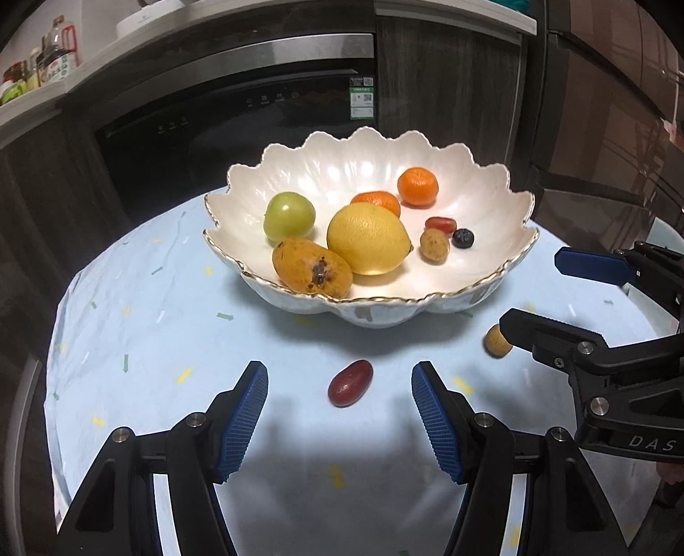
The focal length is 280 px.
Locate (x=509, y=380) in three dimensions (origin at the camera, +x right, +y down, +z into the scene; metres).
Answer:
(0.113, 0.067, 0.153)

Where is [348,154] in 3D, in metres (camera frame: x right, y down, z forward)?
(0.008, -0.154, 0.323)

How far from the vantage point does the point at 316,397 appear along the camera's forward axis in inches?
6.25

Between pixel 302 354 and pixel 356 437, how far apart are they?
0.07 m

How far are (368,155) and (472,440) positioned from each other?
1.068 feet

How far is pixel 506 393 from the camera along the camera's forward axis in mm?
147

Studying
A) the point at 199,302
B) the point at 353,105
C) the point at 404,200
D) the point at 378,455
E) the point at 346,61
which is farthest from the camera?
the point at 353,105

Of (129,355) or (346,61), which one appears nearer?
(129,355)

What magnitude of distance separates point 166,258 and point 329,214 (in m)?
0.19

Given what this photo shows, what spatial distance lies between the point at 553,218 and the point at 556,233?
0.205 ft

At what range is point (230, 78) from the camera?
1.215ft

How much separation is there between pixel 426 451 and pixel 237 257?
174 mm

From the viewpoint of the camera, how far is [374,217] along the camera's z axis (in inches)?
7.50

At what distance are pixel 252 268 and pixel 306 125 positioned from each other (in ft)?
1.27

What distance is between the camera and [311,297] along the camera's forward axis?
0.14 meters

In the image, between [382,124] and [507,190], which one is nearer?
[507,190]

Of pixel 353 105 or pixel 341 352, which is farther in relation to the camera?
pixel 353 105

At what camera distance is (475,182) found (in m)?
0.26

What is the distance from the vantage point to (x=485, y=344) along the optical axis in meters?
0.18

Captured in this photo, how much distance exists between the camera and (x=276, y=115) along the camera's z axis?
43.9cm

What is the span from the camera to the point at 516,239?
17.8 centimetres

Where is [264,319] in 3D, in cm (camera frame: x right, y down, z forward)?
(-5.9, 3.1, 20.3)

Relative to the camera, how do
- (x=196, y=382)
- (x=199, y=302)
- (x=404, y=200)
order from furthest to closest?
(x=404, y=200) → (x=199, y=302) → (x=196, y=382)
